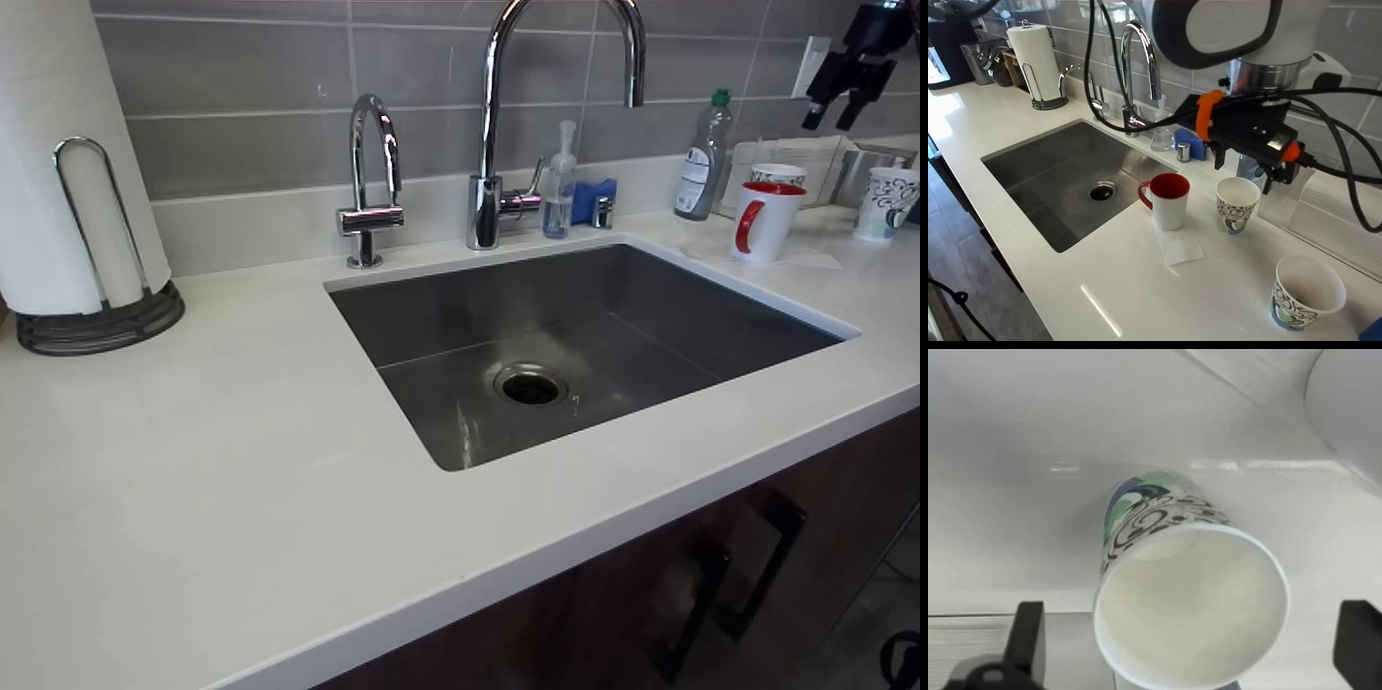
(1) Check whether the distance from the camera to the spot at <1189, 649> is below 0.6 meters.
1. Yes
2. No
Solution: 1.
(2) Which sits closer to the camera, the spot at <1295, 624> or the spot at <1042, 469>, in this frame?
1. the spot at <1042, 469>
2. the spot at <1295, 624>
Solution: 1.
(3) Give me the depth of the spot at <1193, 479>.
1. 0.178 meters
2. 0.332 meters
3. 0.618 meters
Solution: 2.
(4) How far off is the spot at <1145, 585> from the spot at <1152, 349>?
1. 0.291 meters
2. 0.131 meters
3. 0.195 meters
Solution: 2.
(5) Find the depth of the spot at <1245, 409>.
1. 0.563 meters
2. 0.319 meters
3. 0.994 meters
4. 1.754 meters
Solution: 2.
